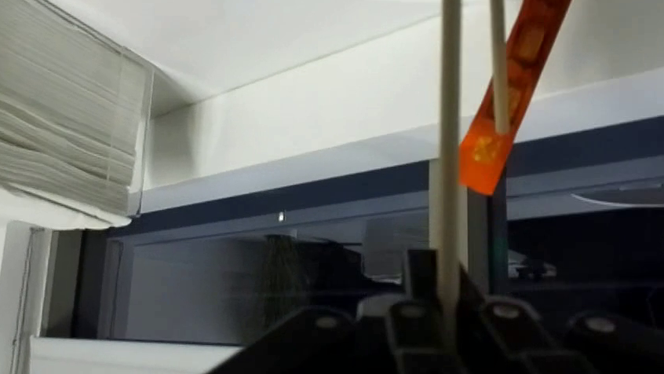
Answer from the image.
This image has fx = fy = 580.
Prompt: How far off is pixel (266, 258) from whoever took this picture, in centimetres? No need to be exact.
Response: 142 centimetres or so.

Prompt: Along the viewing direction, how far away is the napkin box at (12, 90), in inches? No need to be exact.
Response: It's roughly 20 inches from the lens.

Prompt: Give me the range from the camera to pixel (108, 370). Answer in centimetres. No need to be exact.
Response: About 92 centimetres.

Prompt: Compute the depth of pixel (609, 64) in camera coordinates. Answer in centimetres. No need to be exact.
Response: The camera is 44 centimetres from pixel (609, 64).

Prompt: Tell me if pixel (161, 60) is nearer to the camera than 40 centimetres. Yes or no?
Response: no

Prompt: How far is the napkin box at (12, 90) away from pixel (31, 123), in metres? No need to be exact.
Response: Straight line: 0.03 metres.

